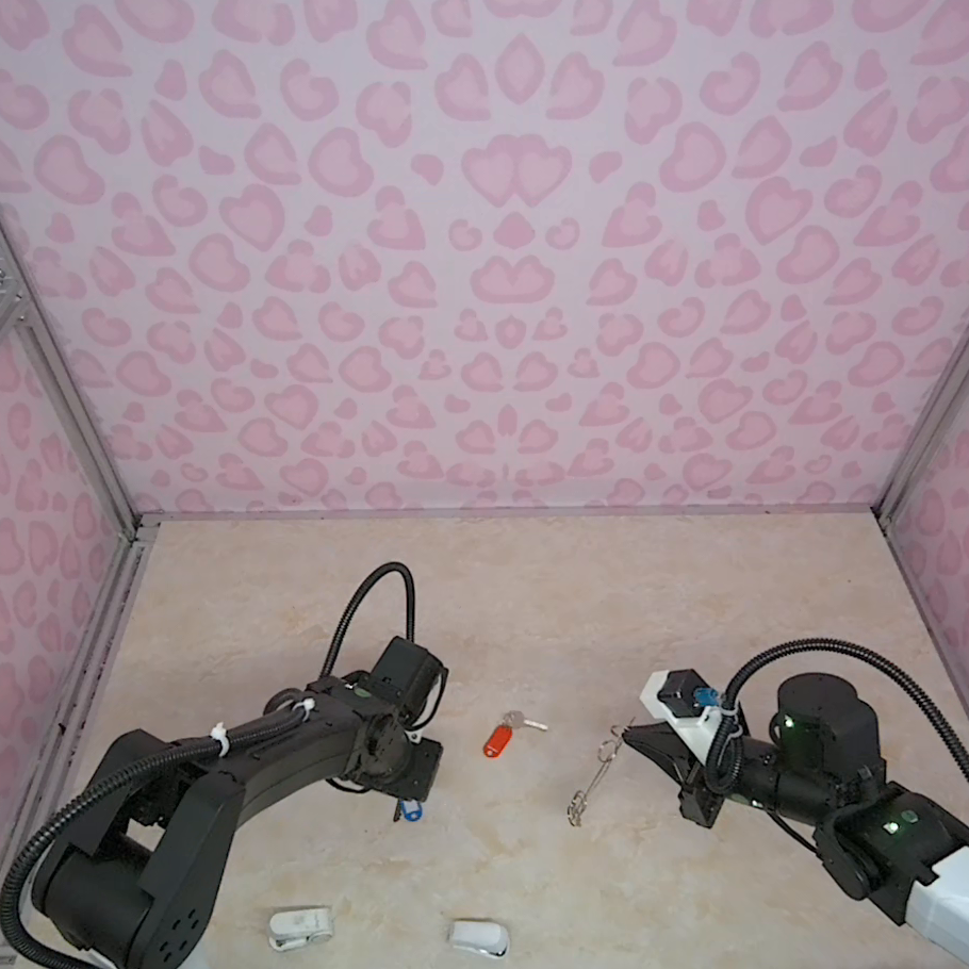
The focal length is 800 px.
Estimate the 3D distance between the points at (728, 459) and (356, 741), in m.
0.791
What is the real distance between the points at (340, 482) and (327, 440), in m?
0.084
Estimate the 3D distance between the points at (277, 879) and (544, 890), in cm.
29.5
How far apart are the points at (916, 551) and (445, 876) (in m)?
0.861
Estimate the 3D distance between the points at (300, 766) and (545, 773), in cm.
43.7
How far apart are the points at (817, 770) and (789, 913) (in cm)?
33.2
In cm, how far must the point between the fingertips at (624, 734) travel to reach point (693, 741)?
10.7
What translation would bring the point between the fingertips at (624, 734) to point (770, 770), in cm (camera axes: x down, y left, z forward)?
0.8, -9.7, -11.5
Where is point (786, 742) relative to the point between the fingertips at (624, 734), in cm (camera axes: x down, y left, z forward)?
-2.1, -9.8, -14.6
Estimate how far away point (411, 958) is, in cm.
82.9
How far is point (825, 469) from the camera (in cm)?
120.5
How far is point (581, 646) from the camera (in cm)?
107.3
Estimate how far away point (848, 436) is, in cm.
115.7
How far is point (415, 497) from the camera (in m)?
1.251
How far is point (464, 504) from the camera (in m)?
1.251
